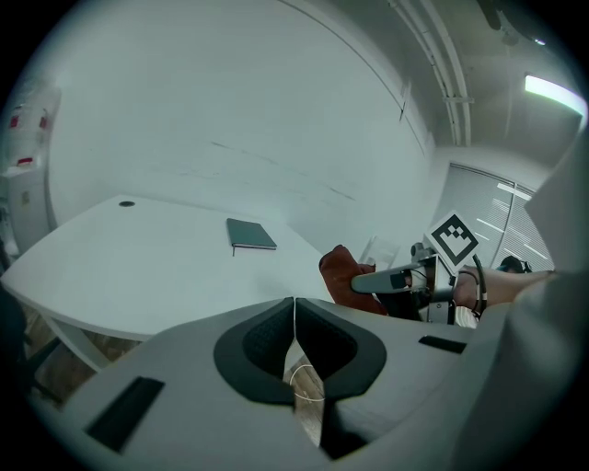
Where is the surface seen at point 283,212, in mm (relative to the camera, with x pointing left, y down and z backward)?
(73, -140, -833)

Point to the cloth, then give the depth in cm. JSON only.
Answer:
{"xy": [349, 276], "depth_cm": 20.6}

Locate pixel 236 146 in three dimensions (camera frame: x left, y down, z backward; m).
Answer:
(0.284, -0.427, -0.575)

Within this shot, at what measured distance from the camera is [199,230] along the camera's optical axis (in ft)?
1.335

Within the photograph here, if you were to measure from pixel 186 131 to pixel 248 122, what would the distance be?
296mm

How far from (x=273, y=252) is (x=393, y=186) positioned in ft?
4.977

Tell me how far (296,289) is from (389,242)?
1.618 metres

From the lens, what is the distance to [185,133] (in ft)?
1.449

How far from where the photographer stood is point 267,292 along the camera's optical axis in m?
0.282

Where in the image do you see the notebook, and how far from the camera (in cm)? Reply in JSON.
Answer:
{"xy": [251, 235], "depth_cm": 49.2}

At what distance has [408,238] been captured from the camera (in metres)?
1.904

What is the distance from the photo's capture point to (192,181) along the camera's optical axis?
54.5 centimetres

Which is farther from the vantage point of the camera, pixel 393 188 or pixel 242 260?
pixel 393 188

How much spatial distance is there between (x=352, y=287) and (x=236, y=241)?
35.3 centimetres

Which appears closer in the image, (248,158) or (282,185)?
(248,158)

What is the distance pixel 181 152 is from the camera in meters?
0.468

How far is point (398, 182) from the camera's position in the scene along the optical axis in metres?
1.320

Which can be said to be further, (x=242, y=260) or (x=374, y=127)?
(x=374, y=127)

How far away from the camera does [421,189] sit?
174.6cm
